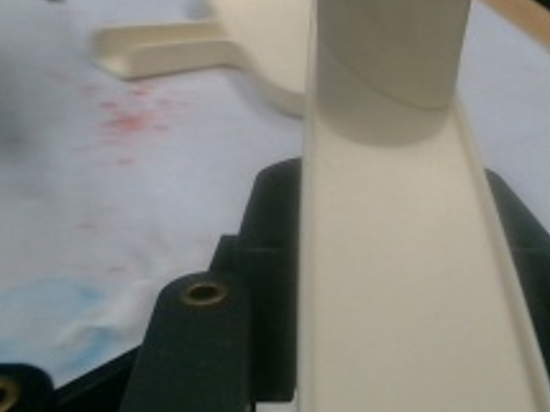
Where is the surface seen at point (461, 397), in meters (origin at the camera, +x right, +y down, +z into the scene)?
(0.022, 0.023, 0.064)

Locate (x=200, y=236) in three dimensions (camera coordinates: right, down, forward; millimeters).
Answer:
(-33, 14, 260)

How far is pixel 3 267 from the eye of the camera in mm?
241

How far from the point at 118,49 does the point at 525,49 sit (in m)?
0.300

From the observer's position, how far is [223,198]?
0.912ft

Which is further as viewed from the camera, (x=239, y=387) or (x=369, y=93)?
(x=369, y=93)

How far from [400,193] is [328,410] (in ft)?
0.122

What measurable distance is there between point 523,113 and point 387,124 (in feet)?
0.978

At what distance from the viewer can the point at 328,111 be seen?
0.100 m

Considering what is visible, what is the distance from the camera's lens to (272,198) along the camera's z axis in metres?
0.096

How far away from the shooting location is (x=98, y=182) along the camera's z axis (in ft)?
0.917

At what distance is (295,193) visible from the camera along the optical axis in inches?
3.83

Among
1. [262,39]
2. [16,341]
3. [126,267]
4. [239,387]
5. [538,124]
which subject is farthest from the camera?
[262,39]

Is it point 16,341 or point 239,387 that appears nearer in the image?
point 239,387

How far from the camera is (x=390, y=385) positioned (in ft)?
0.218

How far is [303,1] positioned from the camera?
0.431m

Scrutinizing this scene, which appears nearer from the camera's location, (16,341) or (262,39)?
(16,341)

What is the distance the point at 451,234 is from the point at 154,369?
46 mm

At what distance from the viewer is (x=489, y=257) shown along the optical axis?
7.8 cm

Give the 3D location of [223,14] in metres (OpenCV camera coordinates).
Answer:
(-0.036, -0.139, 0.404)

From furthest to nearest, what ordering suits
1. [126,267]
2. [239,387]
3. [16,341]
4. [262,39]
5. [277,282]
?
[262,39], [126,267], [16,341], [277,282], [239,387]

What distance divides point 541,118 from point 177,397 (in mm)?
354
